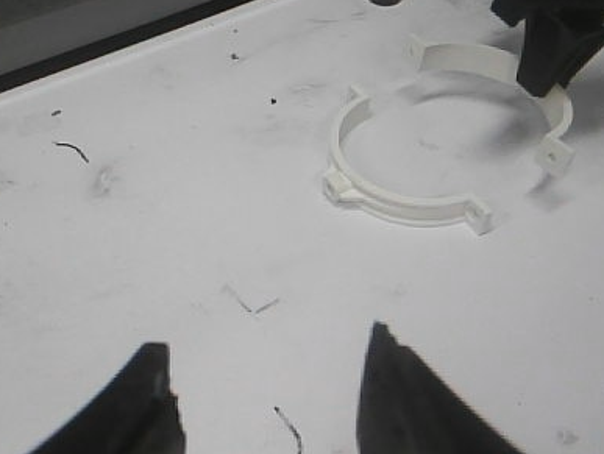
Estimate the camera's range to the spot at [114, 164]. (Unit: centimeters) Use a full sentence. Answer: The spot at [114, 164] lies at roughly 52.1cm from the camera.
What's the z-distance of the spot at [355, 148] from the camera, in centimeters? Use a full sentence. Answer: From the viewpoint of this photo, the spot at [355, 148] is 53.9cm away.
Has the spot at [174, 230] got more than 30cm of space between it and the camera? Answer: yes
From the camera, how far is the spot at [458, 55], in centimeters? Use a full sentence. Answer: In this image, the depth of the spot at [458, 55] is roughly 55.4cm.
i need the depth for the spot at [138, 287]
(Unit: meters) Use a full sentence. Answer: From where the picture was taken, the spot at [138, 287] is about 0.451m away.
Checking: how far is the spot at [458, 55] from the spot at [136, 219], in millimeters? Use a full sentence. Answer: A straight line from the spot at [458, 55] to the spot at [136, 219] would be 257mm long.
